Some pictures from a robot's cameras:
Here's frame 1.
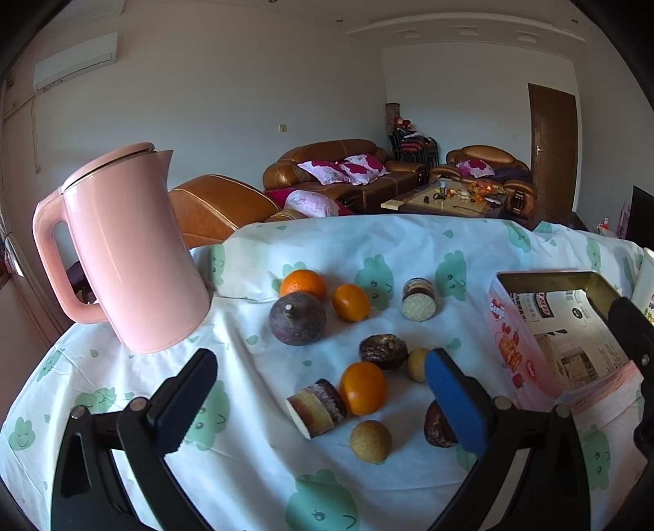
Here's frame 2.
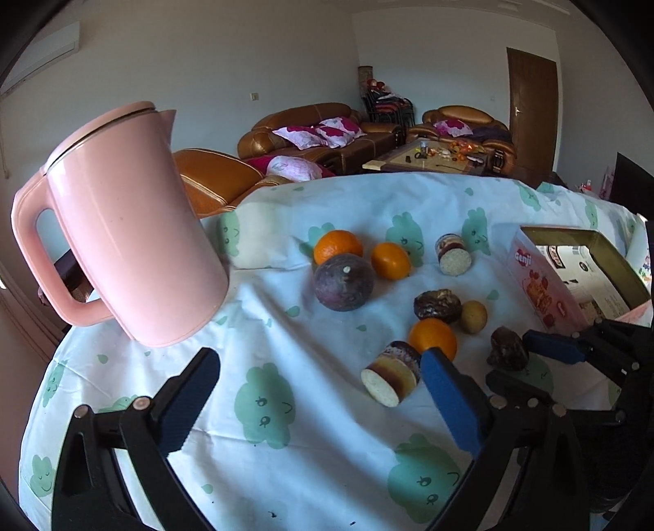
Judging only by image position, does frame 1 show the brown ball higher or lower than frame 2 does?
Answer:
lower
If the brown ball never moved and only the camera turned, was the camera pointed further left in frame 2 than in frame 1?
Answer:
yes
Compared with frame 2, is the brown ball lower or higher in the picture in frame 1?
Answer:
lower
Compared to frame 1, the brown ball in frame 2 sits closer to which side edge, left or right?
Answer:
right
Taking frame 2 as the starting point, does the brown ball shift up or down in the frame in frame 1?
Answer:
down
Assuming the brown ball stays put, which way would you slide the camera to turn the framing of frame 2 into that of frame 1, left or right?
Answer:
right
